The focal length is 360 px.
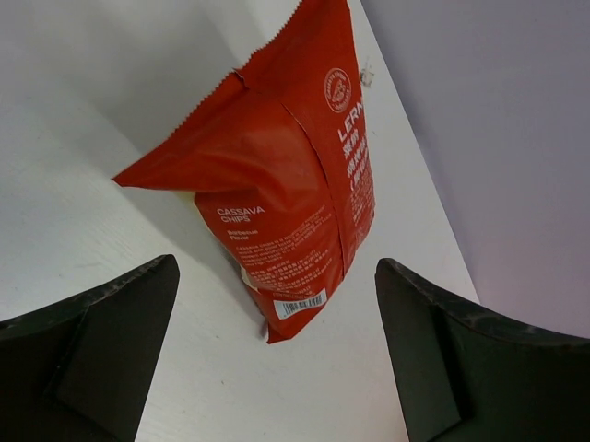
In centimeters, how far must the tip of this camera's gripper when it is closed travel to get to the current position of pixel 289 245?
9.4

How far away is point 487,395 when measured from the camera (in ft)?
0.218

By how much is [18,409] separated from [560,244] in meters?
0.716

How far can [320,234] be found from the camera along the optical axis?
260mm

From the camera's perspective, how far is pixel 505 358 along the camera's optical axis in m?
0.061

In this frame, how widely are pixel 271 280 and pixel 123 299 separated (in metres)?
0.173

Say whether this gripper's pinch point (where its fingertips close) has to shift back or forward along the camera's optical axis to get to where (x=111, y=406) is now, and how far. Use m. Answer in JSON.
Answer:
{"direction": "back", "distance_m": 0.053}

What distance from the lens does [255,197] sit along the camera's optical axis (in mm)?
204

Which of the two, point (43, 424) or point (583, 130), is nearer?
point (43, 424)

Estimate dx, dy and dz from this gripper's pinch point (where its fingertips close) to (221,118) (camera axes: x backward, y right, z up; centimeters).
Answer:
(-4.4, -3.0, 7.4)

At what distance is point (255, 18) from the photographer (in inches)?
13.16

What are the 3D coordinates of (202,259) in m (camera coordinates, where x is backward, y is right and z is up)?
(-0.319, -0.075, -0.031)

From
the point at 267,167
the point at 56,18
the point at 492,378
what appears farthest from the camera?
the point at 56,18

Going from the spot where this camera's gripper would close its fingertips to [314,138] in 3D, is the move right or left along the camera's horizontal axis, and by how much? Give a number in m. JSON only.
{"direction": "right", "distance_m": 0.021}

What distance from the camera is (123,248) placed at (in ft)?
0.889

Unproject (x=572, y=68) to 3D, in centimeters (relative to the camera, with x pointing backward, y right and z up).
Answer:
(-38.6, 30.7, 16.8)

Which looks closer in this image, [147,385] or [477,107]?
[147,385]

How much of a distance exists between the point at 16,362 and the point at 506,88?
0.527 meters

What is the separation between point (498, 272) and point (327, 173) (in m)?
0.644

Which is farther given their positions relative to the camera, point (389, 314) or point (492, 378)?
point (389, 314)

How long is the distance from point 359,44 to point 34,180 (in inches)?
14.92

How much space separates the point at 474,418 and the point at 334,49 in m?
0.206

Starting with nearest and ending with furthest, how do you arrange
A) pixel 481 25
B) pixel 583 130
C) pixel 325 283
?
1. pixel 325 283
2. pixel 481 25
3. pixel 583 130

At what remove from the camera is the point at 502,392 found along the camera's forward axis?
62mm

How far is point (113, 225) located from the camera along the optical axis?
26.5 cm

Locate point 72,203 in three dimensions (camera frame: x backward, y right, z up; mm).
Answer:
(-245, -147, 14)

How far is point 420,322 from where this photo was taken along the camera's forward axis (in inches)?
3.89
